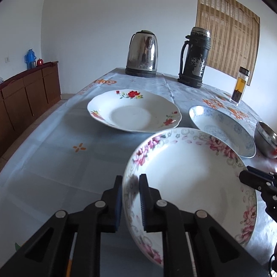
In three-dimensional space, how far apart are the desk near column 50, row 165 and the red-flower plate near column 134, row 111? No need to be exact.
roughly 20 centimetres

Figure out whether point column 105, row 255 or point column 38, row 52 is nearer the camera.
point column 105, row 255

How far from the pink bowl near column 190, row 183 is point column 38, row 52? No need to be exact.
roughly 286 centimetres

Going by depth from the camera, is point column 178, row 48 the nearer one relative to the red-flower plate near column 134, row 111? Return a boolean.
false

what is the distance from camera to point column 32, row 87 minus the distance to the desk near column 50, row 165
No need to be exact.
roughly 118 centimetres

Is it point column 178, row 84 or point column 203, row 165 that's closer to the camera?
point column 203, row 165

